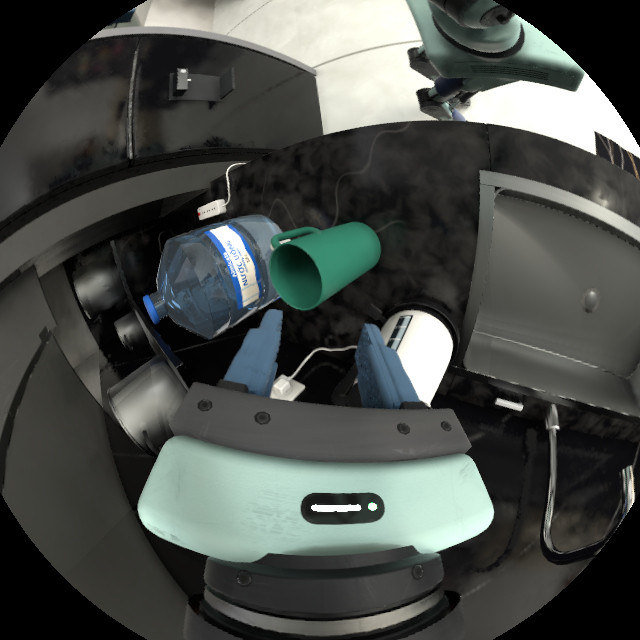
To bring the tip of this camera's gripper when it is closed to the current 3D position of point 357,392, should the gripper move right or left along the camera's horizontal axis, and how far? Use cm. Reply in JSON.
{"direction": "right", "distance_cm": 5.4}

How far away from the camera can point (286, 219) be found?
19.72 inches

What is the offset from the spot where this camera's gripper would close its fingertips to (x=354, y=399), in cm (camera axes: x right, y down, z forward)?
(5.1, 10.9, 15.9)

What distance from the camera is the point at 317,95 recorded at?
0.809 m

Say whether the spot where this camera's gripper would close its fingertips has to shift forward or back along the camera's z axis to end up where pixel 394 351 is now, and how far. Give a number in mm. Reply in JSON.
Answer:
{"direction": "back", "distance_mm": 33}

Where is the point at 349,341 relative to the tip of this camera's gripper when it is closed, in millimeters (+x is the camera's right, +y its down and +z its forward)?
(78, 47, 424)

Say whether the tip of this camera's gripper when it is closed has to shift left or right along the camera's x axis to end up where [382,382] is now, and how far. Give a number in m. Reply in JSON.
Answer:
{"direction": "right", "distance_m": 0.029}

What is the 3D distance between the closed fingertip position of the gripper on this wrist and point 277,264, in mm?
206

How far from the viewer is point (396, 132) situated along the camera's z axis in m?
0.263

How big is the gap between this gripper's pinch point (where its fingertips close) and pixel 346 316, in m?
0.394

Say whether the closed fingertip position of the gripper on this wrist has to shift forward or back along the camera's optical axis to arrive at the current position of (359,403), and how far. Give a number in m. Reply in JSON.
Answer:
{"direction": "forward", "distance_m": 0.154}

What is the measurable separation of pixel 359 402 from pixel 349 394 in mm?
20

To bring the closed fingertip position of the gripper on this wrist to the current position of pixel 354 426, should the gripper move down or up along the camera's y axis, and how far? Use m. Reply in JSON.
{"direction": "down", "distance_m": 0.021}

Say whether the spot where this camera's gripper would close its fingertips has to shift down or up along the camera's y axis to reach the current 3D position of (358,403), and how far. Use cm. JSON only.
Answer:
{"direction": "down", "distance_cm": 11.5}

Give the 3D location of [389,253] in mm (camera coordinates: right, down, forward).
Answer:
(135, -129, 397)

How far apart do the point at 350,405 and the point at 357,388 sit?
0.050 m

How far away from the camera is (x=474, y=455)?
312 millimetres

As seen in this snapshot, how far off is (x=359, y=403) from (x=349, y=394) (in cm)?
2.1

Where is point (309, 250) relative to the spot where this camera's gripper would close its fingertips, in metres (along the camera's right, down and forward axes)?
(-0.013, -0.096, 0.107)

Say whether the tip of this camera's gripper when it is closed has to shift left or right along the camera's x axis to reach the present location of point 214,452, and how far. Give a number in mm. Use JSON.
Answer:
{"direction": "left", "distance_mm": 26}
